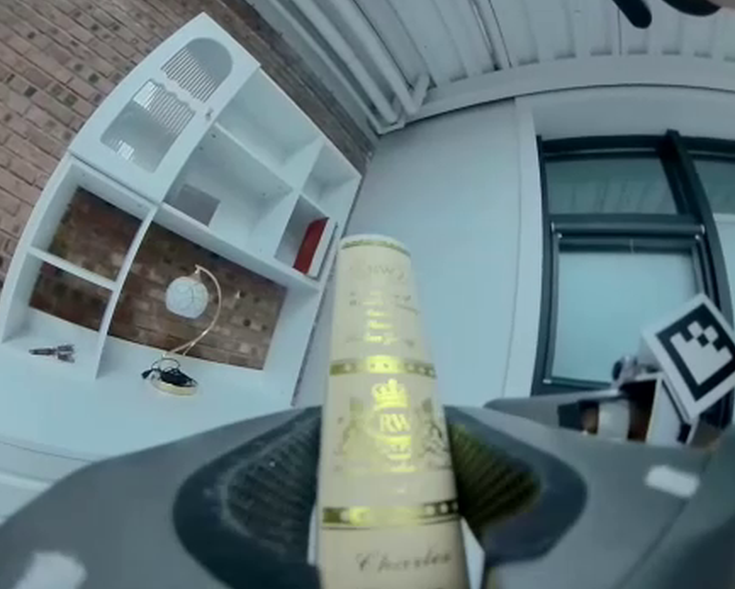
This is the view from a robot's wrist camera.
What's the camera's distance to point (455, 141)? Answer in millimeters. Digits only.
1420

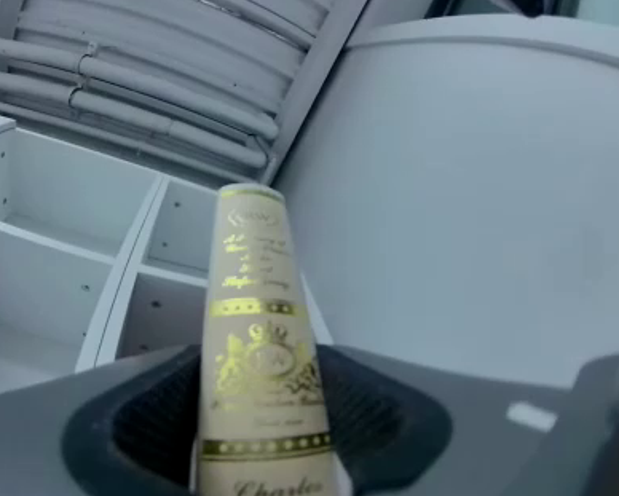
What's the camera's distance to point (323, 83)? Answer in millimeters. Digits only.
1294

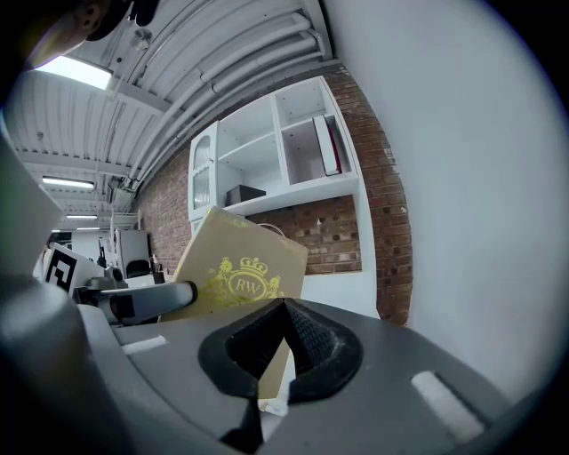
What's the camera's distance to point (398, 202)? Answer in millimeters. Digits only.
620

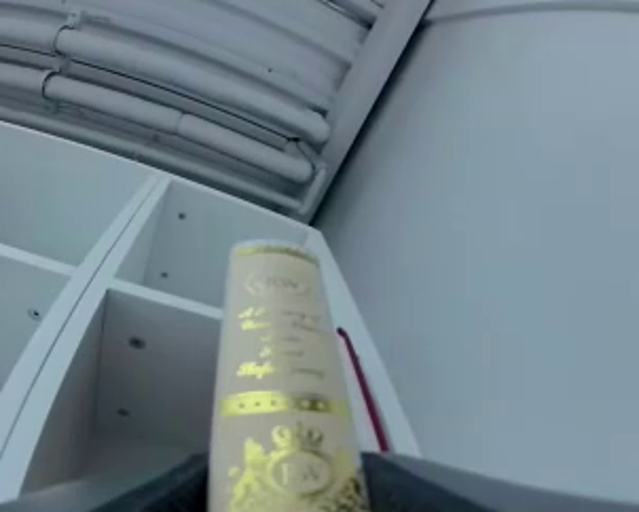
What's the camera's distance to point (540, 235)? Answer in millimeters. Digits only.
545

